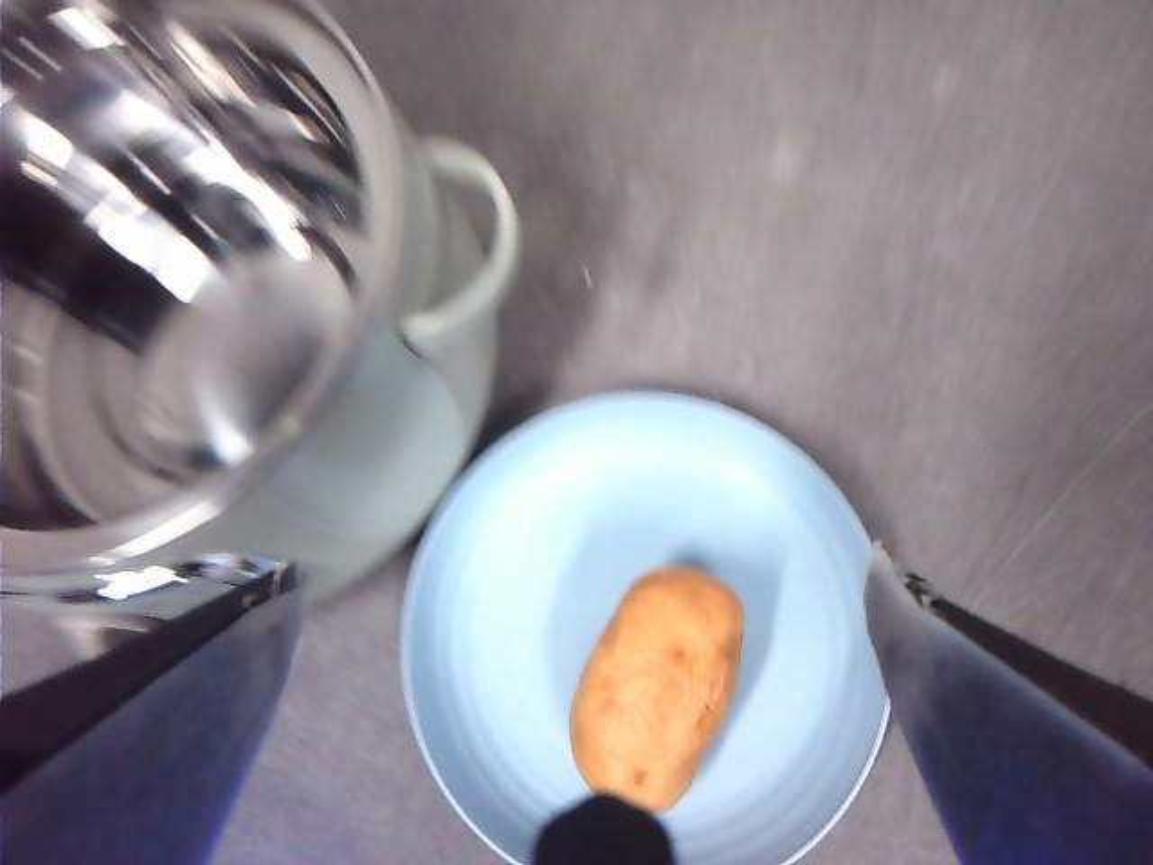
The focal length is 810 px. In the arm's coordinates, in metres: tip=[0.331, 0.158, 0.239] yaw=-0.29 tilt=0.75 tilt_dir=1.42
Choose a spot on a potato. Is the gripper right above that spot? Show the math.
Potato: pixel (658, 685)
Where the gripper would land: (649, 672)
Gap right in the picture: about 0.004 m
Gap up in the picture: about -0.005 m
Picture right, in the arm's axes = (cos(yaw), sin(yaw)) = (cos(-0.29), sin(-0.29)) = (0.958, -0.286)
Picture up, in the arm's axes = (-sin(yaw), cos(yaw)) = (0.286, 0.958)
Move = gap right * picture right + gap up * picture up = 0.004 * (0.958, -0.286) + (-0.005) * (0.286, 0.958) = (0.002, -0.006) m
New position = tip + move = (0.331, 0.158) + (0.002, -0.006) = (0.333, 0.152) m
Distance to move = sqrt(0.002^2 + (-0.006)^2) = 0.006 m
Lined up (within 0.02 m)? 0.006 < 0.02, so yes
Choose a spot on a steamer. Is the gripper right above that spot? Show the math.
Steamer: pixel (406, 453)
Where the gripper would land: (649, 672)
Gap right in the picture: about -0.092 m
Gap up in the picture: about 0.080 m
Picture right, in the arm's axes = (cos(yaw), sin(yaw)) = (cos(-0.29), sin(-0.29)) = (0.958, -0.286)
Picture up, in the arm's axes = (-sin(yaw), cos(yaw)) = (0.286, 0.958)
Move = gap right * picture right + gap up * picture up = -0.092 * (0.958, -0.286) + 0.080 * (0.286, 0.958) = (-0.065, 0.103) m
New position = tip + move = (0.331, 0.158) + (-0.065, 0.103) = (0.266, 0.261) m
Distance to move = sqrt((-0.065)^2 + 0.103^2) = 0.122 m
Lined up (within 0.02 m)? 0.122 >= 0.02, so no
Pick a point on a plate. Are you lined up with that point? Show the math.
Plate: pixel (543, 543)
Where the gripper would land: (649, 672)
Gap right in the picture: about -0.050 m
Gap up in the picture: about 0.060 m
Picture right, in the arm's axes = (cos(yaw), sin(yaw)) = (cos(-0.29), sin(-0.29)) = (0.958, -0.286)
Picture up, in the arm's axes = (-sin(yaw), cos(yaw)) = (0.286, 0.958)
Move = gap right * picture right + gap up * picture up = -0.050 * (0.958, -0.286) + 0.060 * (0.286, 0.958) = (-0.031, 0.072) m
New position = tip + move = (0.331, 0.158) + (-0.031, 0.072) = (0.300, 0.230) m
Distance to move = sqrt((-0.031)^2 + 0.072^2) = 0.078 m
Lined up (within 0.02 m)? 0.078 >= 0.02, so no
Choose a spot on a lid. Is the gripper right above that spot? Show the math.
Lid: pixel (164, 291)
Where the gripper would land: (649, 672)
Gap right in the picture: about -0.233 m
Gap up in the picture: about 0.181 m
Picture right, in the arm's axes = (cos(yaw), sin(yaw)) = (cos(-0.29), sin(-0.29)) = (0.958, -0.286)
Picture up, in the arm's axes = (-sin(yaw), cos(yaw)) = (0.286, 0.958)
Move = gap right * picture right + gap up * picture up = -0.233 * (0.958, -0.286) + 0.181 * (0.286, 0.958) = (-0.171, 0.240) m
New position = tip + move = (0.331, 0.158) + (-0.171, 0.240) = (0.160, 0.398) m
Distance to move = sqrt((-0.171)^2 + 0.240^2) = 0.295 m
Lined up (within 0.02 m)? 0.295 >= 0.02, so no
